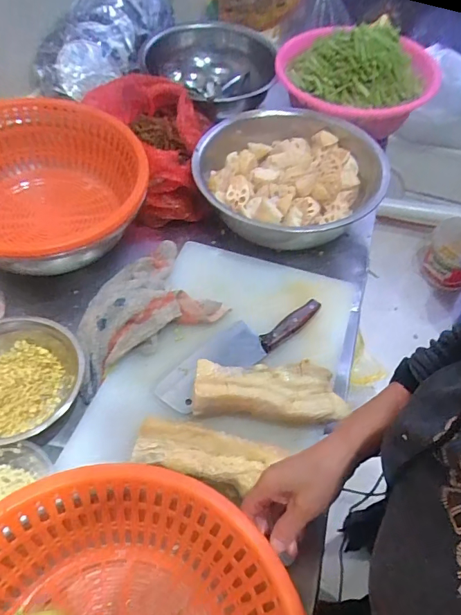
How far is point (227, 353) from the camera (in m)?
0.674
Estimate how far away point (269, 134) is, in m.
0.819
